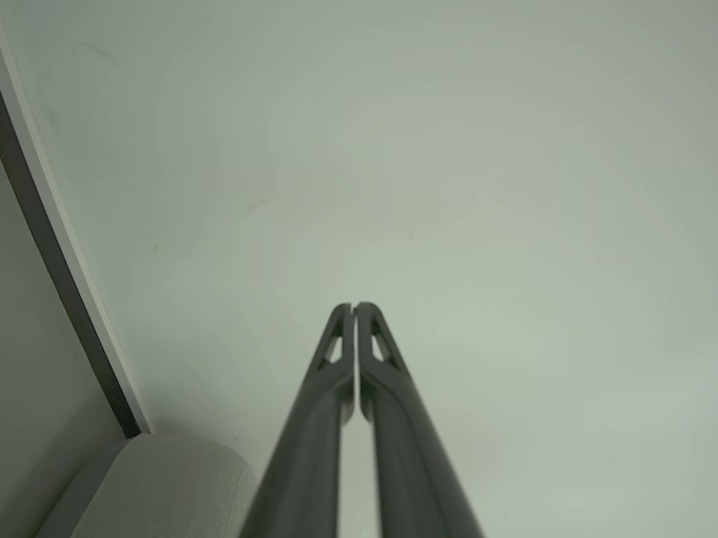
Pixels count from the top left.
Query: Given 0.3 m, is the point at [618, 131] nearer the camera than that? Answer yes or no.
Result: No
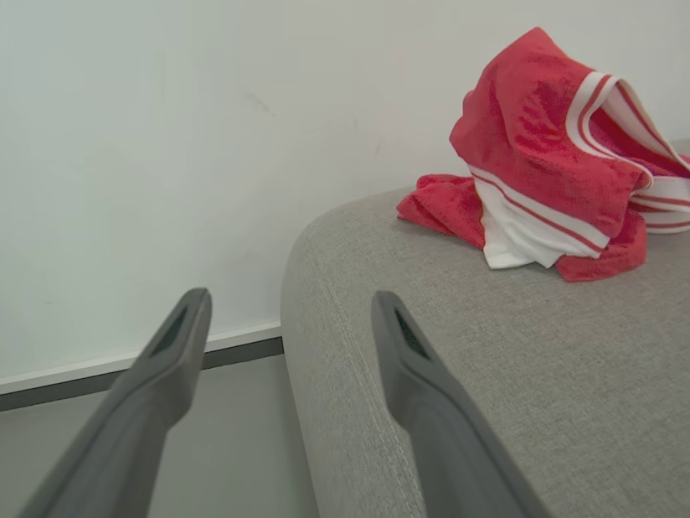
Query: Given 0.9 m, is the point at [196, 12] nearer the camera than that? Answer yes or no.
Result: Yes
